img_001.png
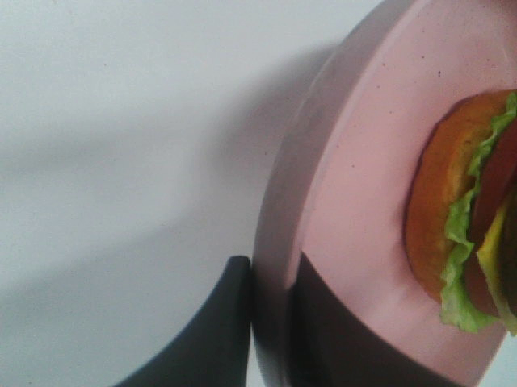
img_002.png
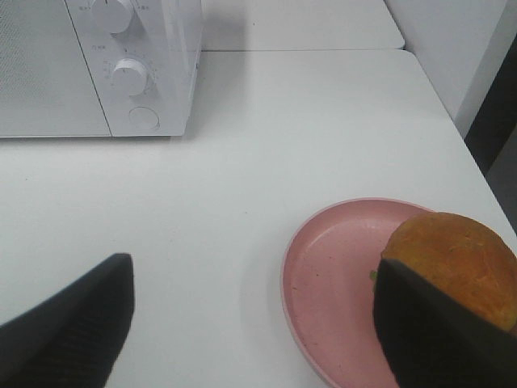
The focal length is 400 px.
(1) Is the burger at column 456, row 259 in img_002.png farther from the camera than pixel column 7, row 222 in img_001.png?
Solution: yes
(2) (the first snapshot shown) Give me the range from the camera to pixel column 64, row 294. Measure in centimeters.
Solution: approx. 19.1 centimetres
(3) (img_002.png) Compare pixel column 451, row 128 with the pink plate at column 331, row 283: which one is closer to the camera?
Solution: the pink plate at column 331, row 283
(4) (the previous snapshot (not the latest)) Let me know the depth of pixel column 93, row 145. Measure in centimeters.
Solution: approx. 18.1 centimetres
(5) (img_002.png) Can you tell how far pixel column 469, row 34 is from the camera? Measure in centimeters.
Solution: approx. 52.8 centimetres
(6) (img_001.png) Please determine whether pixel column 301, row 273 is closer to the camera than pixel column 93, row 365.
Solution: yes
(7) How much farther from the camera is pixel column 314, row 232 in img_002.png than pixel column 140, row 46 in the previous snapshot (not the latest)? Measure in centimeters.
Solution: 23.2 centimetres
